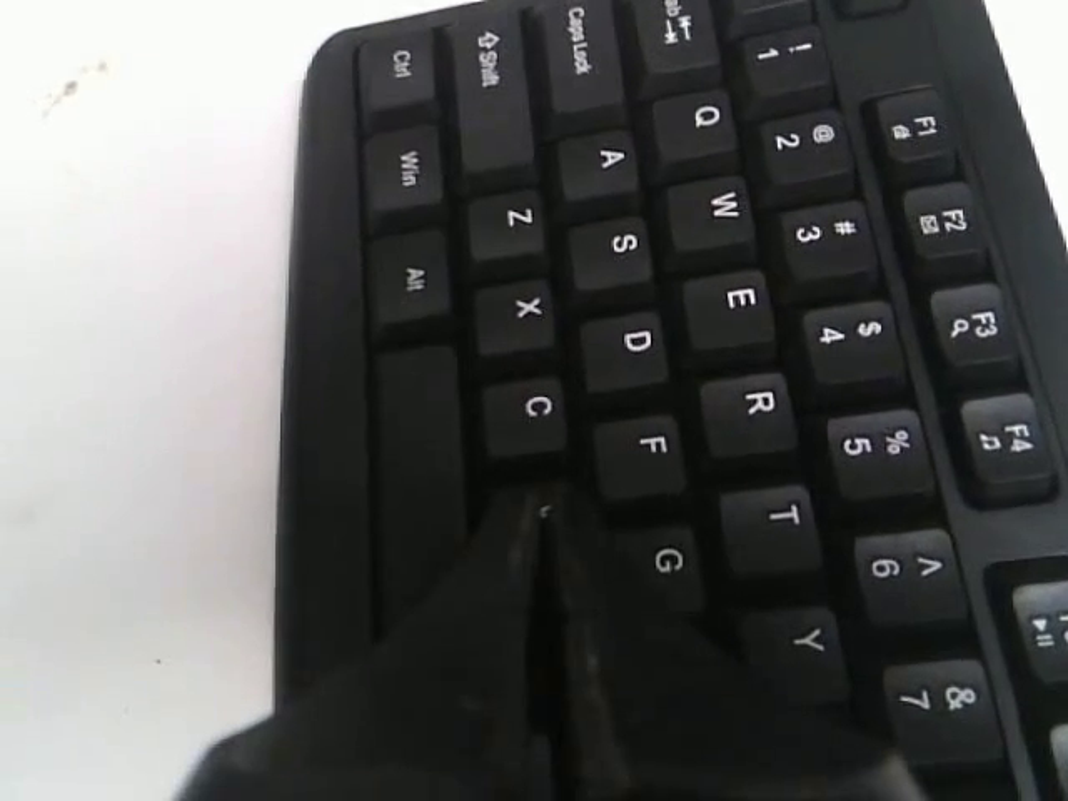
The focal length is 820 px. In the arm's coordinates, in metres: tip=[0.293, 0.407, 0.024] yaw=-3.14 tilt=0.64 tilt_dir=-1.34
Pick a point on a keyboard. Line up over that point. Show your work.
Keyboard: pixel (735, 319)
Going straight down, the gripper lands at: (556, 597)
Gap right in the image ≈ 0.031 m
Gap up in the image ≈ 0.048 m
Image right, in the arm's axes = (cos(yaw), sin(yaw)) = (cos(-3.14), sin(-3.14)) = (-1.000, -0.002)
Image up, in the arm's axes = (-sin(yaw), cos(yaw)) = (0.002, -1.000)
Move = gap right × image right + gap up × image up = 0.031 × (-1.000, -0.002) + 0.048 × (0.002, -1.000) = (-0.031, -0.048) m
New position = tip + move = (0.293, 0.407) + (-0.031, -0.048) = (0.262, 0.359) m
Length of the move = √((-0.031)² + (-0.048)²) = 0.057 m
Lined up to begin with (within 0.02 m)? 0.057 ≥ 0.02, so no
